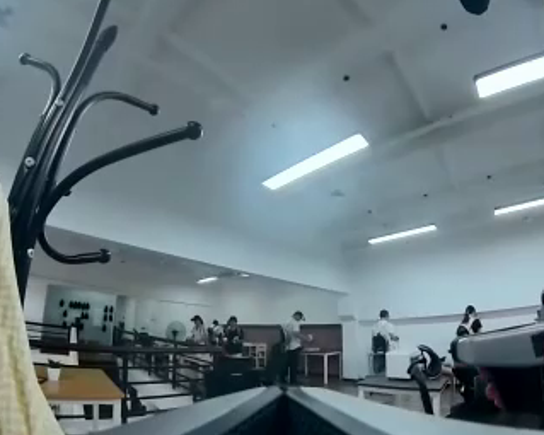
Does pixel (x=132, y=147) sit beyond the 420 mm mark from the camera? no
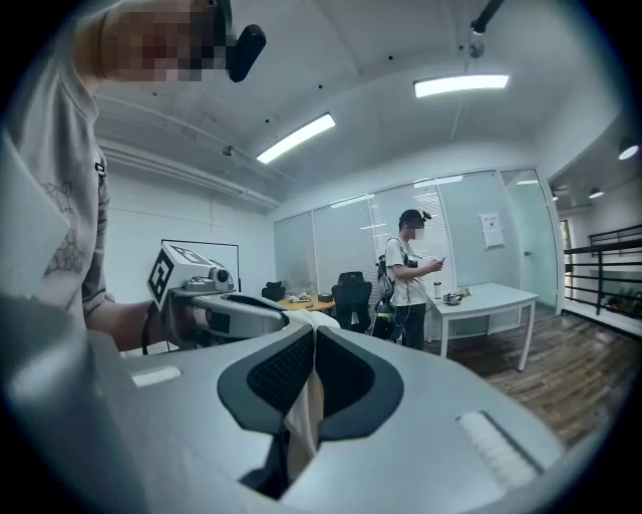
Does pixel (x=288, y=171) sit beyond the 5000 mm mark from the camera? no
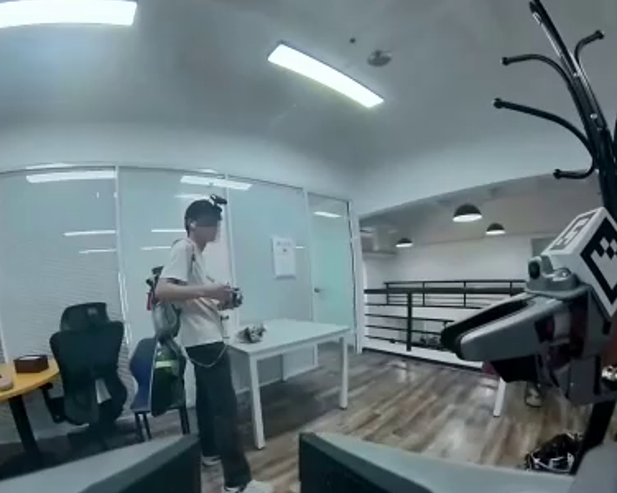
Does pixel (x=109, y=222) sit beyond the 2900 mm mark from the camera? no
